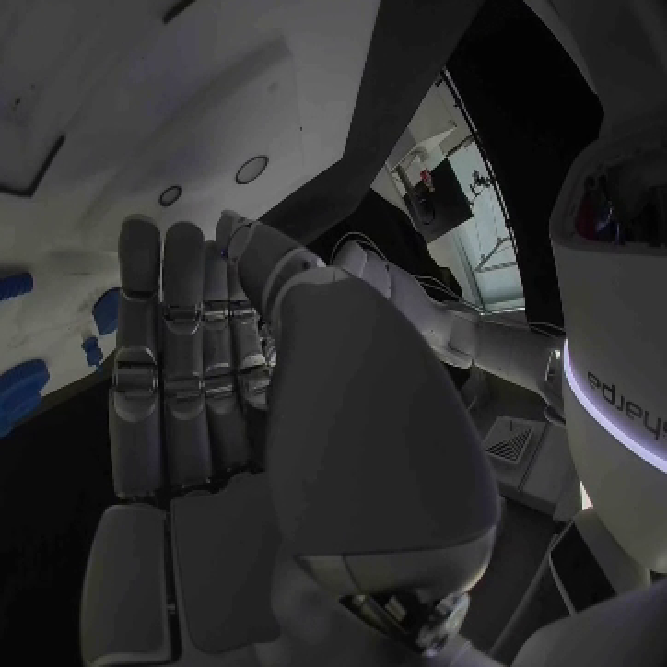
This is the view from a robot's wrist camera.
1. The spot at pixel [144, 185] is it farther from camera than the spot at pixel [376, 163]? Reply YES or NO.
NO.
2. Compare the depth of the spot at pixel [238, 120] and the spot at pixel [479, 104]; which is closer to the camera?
The spot at pixel [238, 120].
3. What is the distance between the spot at pixel [376, 163] and the spot at pixel [479, 104], measured point to point in cm? A rough figure will do.
102 cm.
4. Guess how far the spot at pixel [199, 146] is from the lens. Answer in cm. A rough figure will do.
8 cm.
